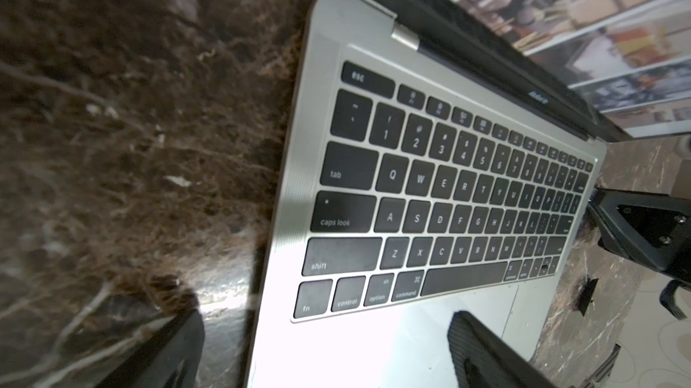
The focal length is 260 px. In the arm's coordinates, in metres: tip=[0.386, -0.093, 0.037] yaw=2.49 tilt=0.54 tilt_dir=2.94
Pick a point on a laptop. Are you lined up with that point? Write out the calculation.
Laptop: at (444, 151)
Spot straight below the gripper: (305, 297)
Offset right in the picture ≈ 0.077 m
Offset up in the picture ≈ 0.054 m
Picture right, in the arm's axes = (cos(yaw), sin(yaw)) = (cos(2.49), sin(2.49)) = (-0.795, 0.606)
Picture up, in the arm's axes = (-sin(yaw), cos(yaw)) = (-0.606, -0.795)
Move = offset right × picture right + offset up × picture up = 0.077 × (-0.795, 0.606) + 0.054 × (-0.606, -0.795) = (-0.094, 0.004) m
New position = tip + move = (0.386, -0.093) + (-0.094, 0.004) = (0.292, -0.089) m
Length of the move = √((-0.094)² + 0.004²) = 0.094 m
Lined up (within 0.02 m)? 0.094 ≥ 0.02, so no
